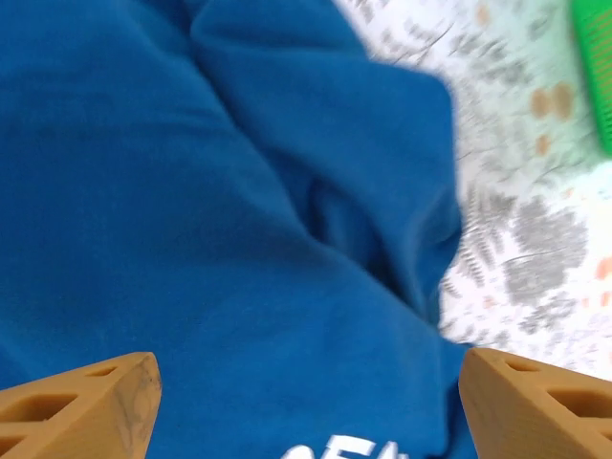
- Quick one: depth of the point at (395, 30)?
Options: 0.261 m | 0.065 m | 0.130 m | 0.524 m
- 0.261 m
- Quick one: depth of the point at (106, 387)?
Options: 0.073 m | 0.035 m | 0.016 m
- 0.073 m
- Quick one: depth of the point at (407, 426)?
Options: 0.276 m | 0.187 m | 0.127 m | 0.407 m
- 0.187 m
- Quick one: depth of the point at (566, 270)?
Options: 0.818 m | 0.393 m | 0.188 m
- 0.393 m
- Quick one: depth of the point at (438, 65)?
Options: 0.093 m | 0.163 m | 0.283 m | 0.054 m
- 0.283 m
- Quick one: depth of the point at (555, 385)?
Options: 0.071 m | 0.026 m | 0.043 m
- 0.071 m
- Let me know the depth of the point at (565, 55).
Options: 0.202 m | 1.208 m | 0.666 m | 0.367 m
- 0.367 m
